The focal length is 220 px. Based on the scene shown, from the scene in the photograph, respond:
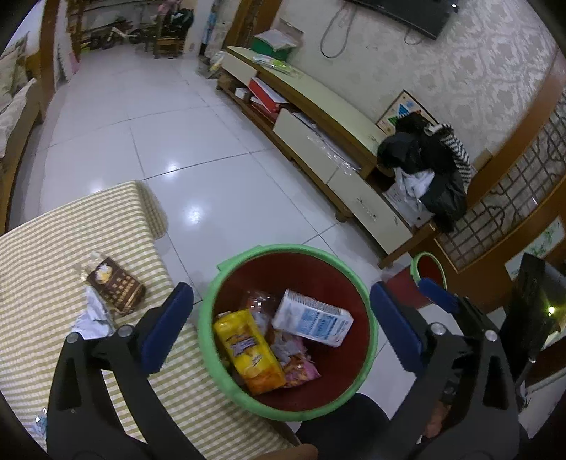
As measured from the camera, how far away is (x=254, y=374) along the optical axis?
0.277 metres

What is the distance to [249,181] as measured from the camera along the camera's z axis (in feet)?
3.496

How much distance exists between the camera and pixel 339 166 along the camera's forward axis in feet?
3.358

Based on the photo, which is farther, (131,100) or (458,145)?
(131,100)

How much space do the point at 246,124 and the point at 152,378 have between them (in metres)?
1.496

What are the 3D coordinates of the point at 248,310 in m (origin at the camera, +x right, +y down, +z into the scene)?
(-0.054, 0.130, 0.331)

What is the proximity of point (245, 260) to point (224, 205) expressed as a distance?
2.273 feet

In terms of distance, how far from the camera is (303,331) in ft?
0.993

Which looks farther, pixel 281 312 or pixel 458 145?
pixel 458 145

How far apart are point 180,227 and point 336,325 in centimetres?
70.8

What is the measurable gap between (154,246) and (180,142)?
3.294 ft

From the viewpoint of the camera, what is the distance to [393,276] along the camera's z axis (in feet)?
3.180

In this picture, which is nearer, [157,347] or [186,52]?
[157,347]

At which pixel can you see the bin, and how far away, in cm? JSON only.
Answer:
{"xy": [244, 257], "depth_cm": 28.8}

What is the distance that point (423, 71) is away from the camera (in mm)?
785

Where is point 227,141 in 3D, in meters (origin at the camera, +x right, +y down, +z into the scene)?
(-0.327, -0.523, 1.193)

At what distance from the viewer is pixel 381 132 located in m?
1.092

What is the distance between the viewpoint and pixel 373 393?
665 millimetres
